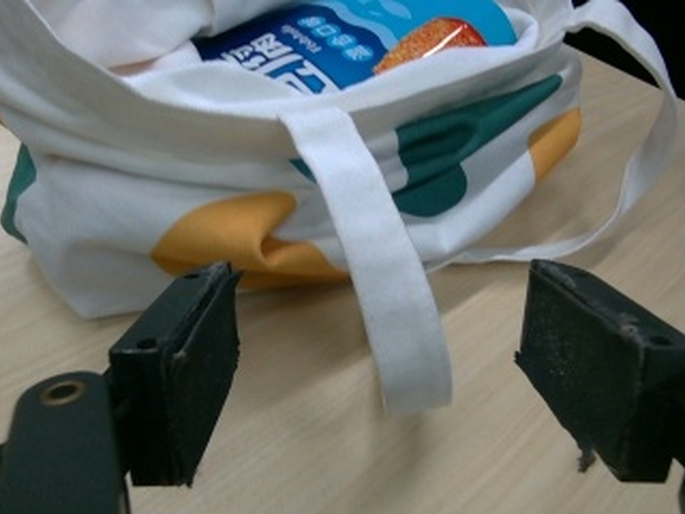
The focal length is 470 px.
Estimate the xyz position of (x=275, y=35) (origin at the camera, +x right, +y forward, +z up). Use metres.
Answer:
(-0.040, 0.275, 0.132)

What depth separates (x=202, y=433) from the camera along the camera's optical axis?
3.18 inches

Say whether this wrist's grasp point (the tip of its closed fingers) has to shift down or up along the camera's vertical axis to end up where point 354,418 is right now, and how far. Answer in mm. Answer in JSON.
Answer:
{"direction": "down", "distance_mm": 63}

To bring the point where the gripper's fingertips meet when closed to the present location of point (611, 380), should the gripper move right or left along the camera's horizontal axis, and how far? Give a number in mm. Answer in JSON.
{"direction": "right", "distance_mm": 32}

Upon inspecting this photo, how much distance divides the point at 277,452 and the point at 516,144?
0.193 m

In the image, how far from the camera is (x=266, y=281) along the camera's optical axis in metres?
0.207

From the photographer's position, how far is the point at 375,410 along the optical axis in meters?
0.206

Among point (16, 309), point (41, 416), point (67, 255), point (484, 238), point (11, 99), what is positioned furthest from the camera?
point (484, 238)

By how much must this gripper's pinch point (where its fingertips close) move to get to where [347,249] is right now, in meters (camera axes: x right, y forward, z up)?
(-0.009, 0.030, 0.010)

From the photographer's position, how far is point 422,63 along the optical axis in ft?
0.704

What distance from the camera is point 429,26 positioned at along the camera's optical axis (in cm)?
27.7

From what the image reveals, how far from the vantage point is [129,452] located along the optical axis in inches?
2.79

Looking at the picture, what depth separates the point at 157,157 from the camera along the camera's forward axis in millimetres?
171

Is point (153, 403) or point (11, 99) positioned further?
point (11, 99)

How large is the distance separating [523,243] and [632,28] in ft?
0.424

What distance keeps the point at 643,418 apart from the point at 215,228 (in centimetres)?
14.0

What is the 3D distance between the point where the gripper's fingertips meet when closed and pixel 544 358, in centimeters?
3.9

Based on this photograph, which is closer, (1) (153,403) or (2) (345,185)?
(1) (153,403)

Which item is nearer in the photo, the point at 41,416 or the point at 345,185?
the point at 41,416

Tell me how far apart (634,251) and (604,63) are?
356mm

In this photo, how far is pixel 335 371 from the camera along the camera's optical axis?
0.709 ft

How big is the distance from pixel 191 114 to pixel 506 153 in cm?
16.3

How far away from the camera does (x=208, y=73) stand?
0.168 meters

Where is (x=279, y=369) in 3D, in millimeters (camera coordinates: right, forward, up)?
(-29, 213, -52)

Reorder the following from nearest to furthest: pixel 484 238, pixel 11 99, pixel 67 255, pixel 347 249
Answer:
pixel 347 249 < pixel 11 99 < pixel 67 255 < pixel 484 238

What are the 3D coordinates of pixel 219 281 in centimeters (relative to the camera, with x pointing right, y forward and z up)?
(-2.4, 9.2, -0.5)

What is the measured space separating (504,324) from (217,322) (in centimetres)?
19.6
